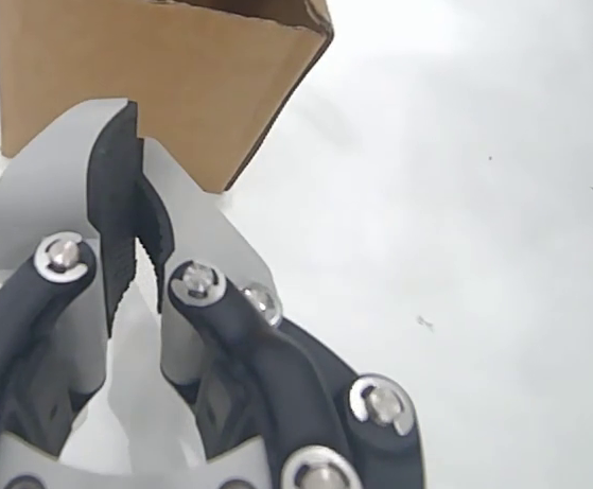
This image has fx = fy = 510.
| camera range to the point at (534, 339) (centimeters) | 22.0 |
| camera range to the point at (262, 213) (centimeters) | 19.4 |
| camera range to the point at (550, 161) (centimeters) | 27.3 |
| camera range to the point at (131, 448) (centimeters) | 14.4 |
| camera range to the point at (528, 46) (centimeters) | 31.5 |
